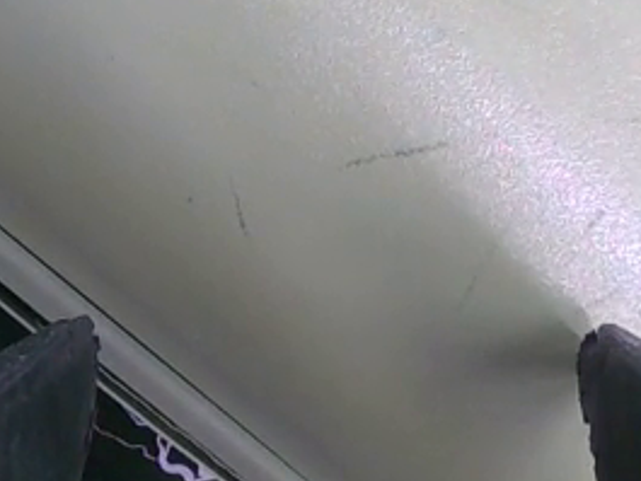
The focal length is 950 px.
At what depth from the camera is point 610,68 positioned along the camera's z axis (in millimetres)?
159

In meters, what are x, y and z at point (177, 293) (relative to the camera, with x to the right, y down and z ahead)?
(-0.024, 0.009, 0.162)

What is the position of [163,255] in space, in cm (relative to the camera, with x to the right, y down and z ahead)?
(-2.6, 0.2, 15.8)

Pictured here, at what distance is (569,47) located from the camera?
0.517ft

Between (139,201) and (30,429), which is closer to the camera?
(30,429)

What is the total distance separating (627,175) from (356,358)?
0.06 meters

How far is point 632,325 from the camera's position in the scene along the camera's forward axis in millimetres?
158

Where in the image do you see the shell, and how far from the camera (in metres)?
(538, 1), 0.157 metres

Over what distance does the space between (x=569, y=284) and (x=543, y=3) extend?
0.155 feet

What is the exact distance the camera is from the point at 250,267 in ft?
0.51

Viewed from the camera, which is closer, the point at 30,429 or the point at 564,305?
the point at 30,429

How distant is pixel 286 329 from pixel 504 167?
4.5cm

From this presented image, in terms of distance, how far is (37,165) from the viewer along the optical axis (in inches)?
6.16

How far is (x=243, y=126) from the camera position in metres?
0.15

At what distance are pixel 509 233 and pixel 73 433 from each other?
75mm

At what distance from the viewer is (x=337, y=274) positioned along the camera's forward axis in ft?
0.51

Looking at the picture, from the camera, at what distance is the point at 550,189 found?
155 millimetres

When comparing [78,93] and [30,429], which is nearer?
[30,429]
